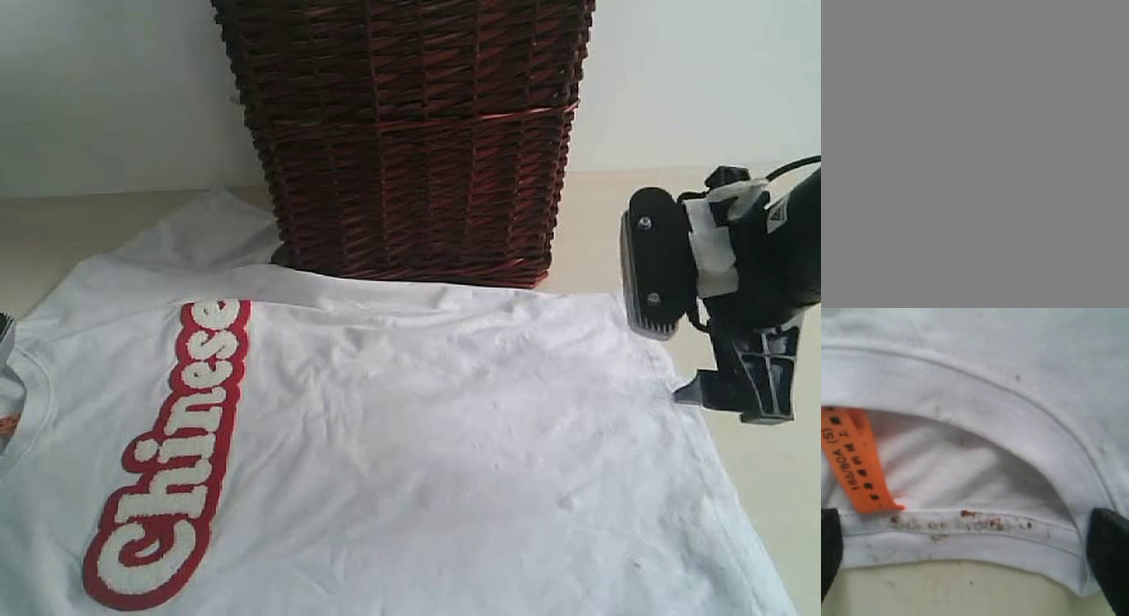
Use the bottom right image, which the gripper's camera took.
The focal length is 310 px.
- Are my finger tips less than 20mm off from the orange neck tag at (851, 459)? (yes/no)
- No
